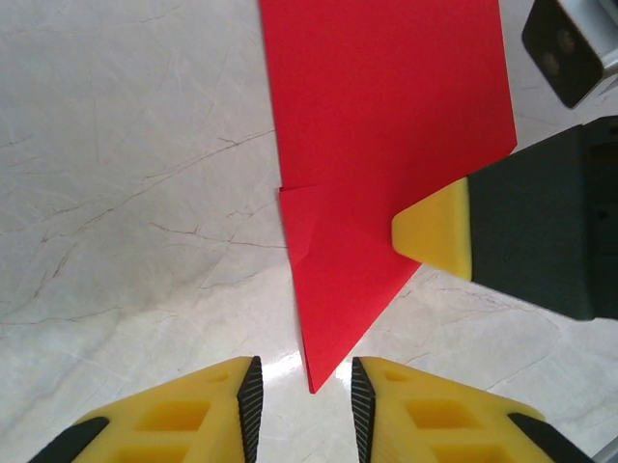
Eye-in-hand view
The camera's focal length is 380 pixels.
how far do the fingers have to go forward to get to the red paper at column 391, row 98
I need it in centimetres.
Close to 12.5 cm.
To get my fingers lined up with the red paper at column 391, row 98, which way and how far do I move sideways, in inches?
About 1.7 in right.
